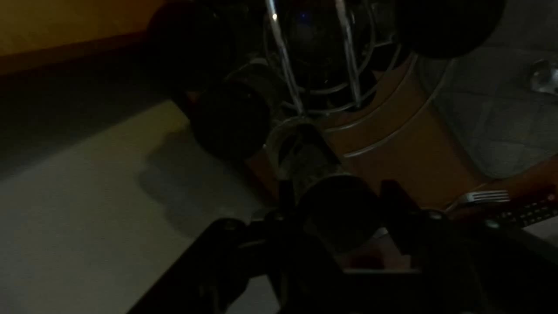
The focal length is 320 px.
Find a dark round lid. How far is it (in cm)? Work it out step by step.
Position in the image: (229, 120)
Edge pixels: (199, 100), (264, 143)
Apparent size = sqrt((264 - 199)^2 + (143 - 100)^2) = 78 px
True size ≈ 4.4 cm
Depth = focal length * true size / apparent size = 320 * 4.4 / 78 = 18.1 cm
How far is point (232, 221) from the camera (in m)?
0.119
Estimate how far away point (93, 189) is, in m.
0.264
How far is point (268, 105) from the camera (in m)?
0.186
